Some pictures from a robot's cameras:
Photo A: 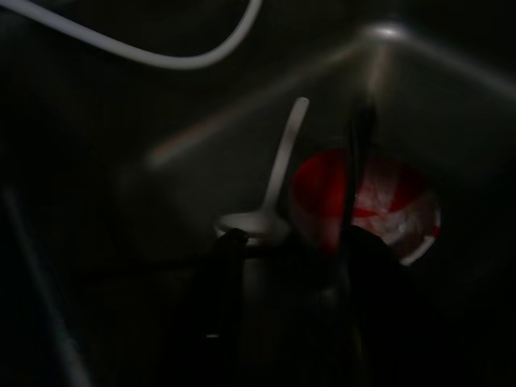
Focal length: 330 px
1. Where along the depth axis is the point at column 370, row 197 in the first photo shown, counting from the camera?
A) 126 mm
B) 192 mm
B) 192 mm
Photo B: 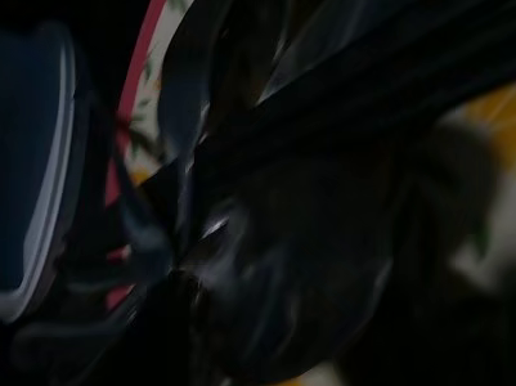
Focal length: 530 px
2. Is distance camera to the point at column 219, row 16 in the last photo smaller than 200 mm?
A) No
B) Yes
B) Yes
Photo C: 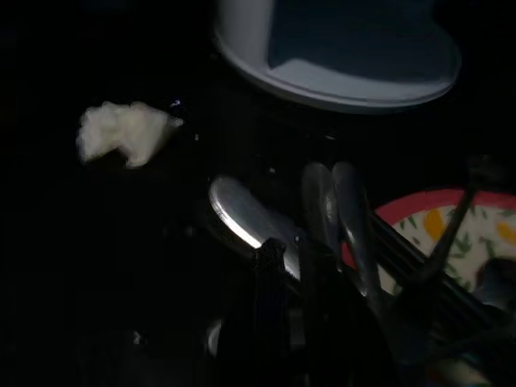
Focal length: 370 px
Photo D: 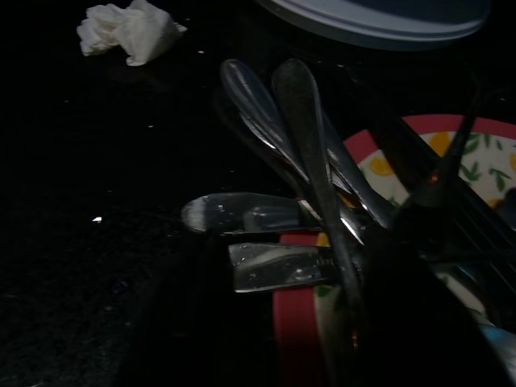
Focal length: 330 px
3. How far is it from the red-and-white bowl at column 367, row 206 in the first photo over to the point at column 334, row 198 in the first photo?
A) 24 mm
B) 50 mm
A) 24 mm
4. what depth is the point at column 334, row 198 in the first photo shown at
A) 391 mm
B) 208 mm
B) 208 mm
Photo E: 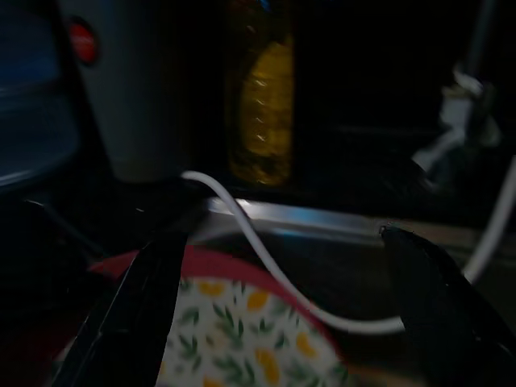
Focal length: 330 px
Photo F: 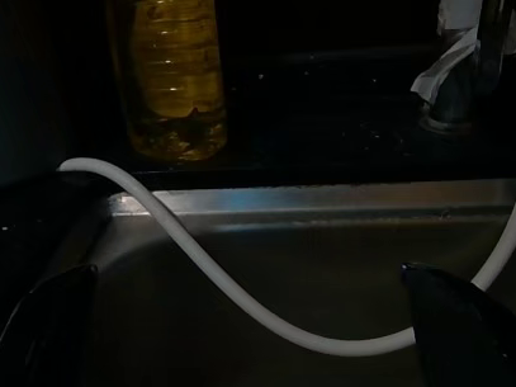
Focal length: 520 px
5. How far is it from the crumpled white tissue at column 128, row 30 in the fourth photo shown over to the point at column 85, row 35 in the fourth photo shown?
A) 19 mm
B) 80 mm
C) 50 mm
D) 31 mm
D) 31 mm
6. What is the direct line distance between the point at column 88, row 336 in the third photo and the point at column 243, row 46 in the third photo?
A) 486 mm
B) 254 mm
B) 254 mm
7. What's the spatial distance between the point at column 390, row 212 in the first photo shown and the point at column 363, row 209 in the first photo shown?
15 mm
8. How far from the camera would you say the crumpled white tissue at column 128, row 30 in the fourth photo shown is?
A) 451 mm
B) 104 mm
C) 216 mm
C) 216 mm
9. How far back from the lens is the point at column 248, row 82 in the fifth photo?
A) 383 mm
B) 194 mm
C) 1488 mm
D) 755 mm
A) 383 mm
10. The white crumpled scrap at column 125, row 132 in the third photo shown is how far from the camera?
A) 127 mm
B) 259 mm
B) 259 mm
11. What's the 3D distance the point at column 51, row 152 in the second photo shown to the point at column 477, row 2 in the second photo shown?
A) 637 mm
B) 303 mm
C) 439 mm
B) 303 mm
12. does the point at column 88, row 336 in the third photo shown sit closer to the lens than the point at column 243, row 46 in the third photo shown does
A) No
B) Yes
B) Yes
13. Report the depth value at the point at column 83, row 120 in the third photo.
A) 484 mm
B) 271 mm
B) 271 mm
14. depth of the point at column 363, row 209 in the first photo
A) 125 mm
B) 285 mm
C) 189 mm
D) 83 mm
C) 189 mm
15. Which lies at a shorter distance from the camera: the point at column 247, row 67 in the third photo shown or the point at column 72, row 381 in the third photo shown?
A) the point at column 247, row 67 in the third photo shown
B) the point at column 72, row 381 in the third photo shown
B) the point at column 72, row 381 in the third photo shown
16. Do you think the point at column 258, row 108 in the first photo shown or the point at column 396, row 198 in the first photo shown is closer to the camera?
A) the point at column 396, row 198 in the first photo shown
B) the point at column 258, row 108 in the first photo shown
A) the point at column 396, row 198 in the first photo shown
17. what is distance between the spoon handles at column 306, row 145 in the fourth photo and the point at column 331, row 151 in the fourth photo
13 mm
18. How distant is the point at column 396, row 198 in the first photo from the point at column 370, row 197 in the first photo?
14 mm
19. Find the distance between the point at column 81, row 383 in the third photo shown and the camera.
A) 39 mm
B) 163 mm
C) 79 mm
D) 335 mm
B) 163 mm
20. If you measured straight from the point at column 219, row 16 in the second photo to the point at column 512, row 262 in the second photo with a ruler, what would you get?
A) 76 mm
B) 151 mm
A) 76 mm
